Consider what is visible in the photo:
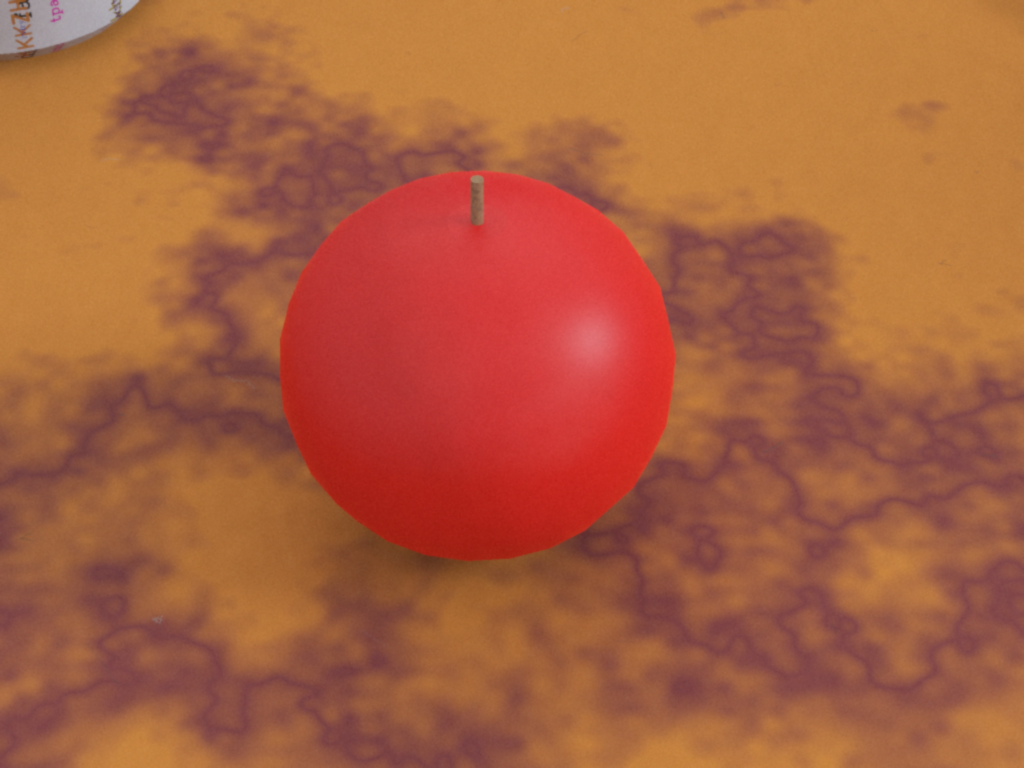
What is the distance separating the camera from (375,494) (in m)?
0.376

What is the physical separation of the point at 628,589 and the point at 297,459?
8.2cm

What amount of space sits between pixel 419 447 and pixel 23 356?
0.136 meters

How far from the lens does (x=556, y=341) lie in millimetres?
365

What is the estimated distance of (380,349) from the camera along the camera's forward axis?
365mm

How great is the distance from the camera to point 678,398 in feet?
1.475

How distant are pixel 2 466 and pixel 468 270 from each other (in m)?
0.129

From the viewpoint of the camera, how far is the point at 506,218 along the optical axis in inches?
14.83

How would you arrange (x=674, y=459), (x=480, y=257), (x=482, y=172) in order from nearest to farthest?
1. (x=480, y=257)
2. (x=482, y=172)
3. (x=674, y=459)

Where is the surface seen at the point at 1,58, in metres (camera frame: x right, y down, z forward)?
(-0.144, -0.092, 0.547)

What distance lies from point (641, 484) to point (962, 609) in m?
0.074

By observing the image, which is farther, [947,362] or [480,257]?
[947,362]

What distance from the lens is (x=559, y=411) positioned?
365 millimetres

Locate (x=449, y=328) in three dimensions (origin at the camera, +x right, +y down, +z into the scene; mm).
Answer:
(-12, -10, 362)

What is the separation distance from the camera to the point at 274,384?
17.78 inches

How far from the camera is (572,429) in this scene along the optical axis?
0.367 meters

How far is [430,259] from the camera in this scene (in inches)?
14.55

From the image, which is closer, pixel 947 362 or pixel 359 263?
pixel 359 263

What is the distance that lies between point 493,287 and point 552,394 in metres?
0.023

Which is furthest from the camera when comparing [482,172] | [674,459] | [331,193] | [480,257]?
[331,193]

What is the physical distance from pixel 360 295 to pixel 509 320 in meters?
0.030

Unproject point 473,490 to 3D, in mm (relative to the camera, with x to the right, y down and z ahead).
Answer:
(-7, 20, 368)
